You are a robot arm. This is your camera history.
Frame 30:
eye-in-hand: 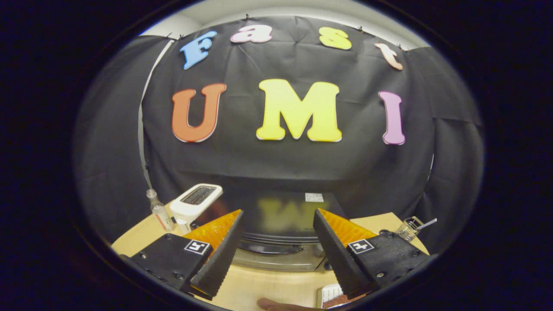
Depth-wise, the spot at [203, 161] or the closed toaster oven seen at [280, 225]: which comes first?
closed toaster oven seen at [280, 225]
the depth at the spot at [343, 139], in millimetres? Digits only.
514
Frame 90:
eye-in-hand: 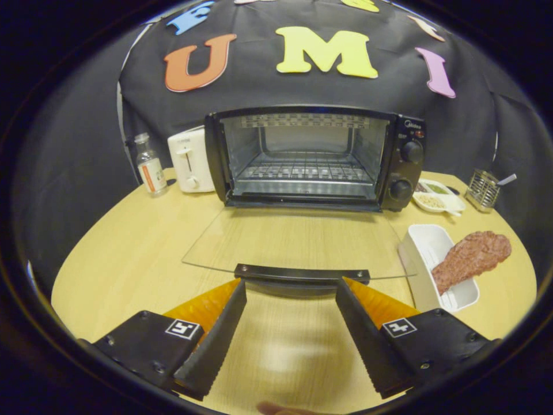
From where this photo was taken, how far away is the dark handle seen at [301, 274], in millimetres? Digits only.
170
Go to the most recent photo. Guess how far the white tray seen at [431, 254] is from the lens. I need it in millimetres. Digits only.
193
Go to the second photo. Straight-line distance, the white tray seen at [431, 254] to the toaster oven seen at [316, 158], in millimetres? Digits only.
331
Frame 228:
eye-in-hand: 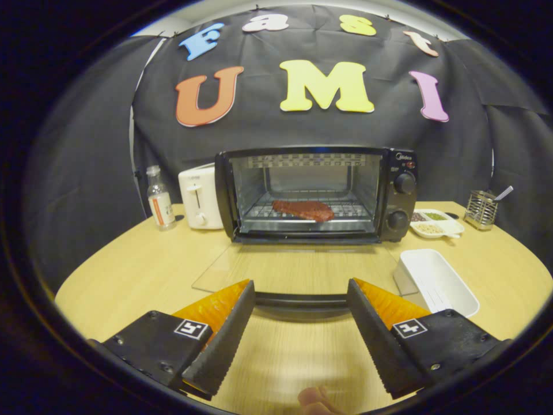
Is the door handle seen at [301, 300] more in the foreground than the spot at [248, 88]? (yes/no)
Yes
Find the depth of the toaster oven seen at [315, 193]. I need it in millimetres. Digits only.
485
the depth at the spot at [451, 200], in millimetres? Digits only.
561
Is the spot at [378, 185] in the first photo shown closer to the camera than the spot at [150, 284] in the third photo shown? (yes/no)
No
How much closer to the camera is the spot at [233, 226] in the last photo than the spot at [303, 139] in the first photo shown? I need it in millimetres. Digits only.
190
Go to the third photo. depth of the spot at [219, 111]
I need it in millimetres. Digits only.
599
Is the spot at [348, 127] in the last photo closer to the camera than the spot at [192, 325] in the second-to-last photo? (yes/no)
No
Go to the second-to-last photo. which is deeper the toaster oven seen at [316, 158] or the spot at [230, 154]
toaster oven seen at [316, 158]
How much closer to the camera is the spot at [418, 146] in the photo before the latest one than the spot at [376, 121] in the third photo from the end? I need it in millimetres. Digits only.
285
